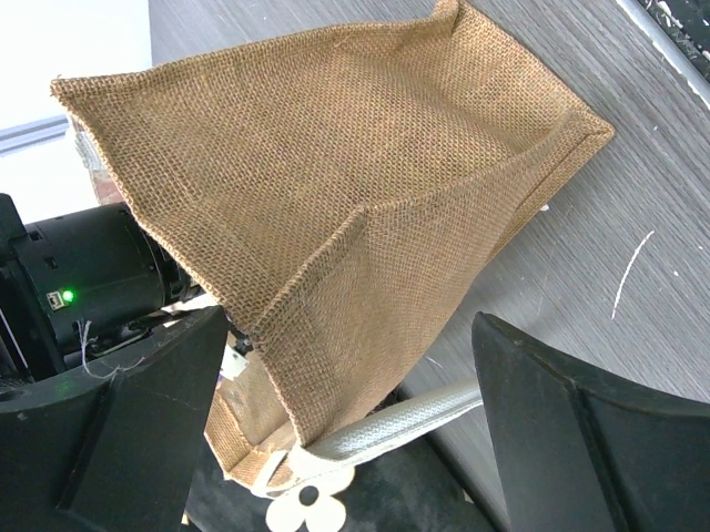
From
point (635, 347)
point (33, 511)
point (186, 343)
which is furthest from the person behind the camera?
point (635, 347)

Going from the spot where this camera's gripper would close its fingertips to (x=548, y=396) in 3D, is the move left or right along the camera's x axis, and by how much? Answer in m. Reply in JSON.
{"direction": "right", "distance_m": 0.044}

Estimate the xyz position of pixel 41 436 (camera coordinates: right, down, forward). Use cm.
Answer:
(-4.5, 2.4, 6.1)

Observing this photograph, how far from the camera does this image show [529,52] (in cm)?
27.2

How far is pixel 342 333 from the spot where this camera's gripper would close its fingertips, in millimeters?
37

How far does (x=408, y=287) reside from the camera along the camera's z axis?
0.706 ft

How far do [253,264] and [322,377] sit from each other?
5.4cm

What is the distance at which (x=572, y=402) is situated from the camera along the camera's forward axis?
0.270 ft

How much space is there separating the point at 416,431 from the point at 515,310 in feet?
0.699

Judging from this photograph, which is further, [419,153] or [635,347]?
[635,347]

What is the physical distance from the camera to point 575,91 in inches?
10.40

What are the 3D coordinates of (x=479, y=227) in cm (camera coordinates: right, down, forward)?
(6.6, -2.2, 23.2)

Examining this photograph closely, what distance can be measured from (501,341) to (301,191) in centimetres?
11.6

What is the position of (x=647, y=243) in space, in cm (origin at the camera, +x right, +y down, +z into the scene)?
(18.7, -1.6, 27.6)

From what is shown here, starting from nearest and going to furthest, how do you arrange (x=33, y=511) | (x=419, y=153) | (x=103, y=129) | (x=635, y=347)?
(x=33, y=511), (x=103, y=129), (x=419, y=153), (x=635, y=347)

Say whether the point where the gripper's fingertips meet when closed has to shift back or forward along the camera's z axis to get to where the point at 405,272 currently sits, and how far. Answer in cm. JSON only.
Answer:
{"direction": "forward", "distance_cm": 5.8}

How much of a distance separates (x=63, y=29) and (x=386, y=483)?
0.800 m

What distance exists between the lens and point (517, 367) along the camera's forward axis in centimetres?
11.0

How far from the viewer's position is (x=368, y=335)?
203 mm

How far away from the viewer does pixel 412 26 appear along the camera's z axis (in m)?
0.273

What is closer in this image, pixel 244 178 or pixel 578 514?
pixel 578 514

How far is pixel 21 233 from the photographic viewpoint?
167 millimetres

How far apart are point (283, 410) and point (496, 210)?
0.285 m

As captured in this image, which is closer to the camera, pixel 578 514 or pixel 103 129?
pixel 578 514

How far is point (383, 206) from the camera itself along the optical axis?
0.182 metres

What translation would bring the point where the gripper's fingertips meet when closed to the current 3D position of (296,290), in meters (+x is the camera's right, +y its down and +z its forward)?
(-0.019, -0.009, 0.009)

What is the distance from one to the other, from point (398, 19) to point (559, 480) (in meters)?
0.341
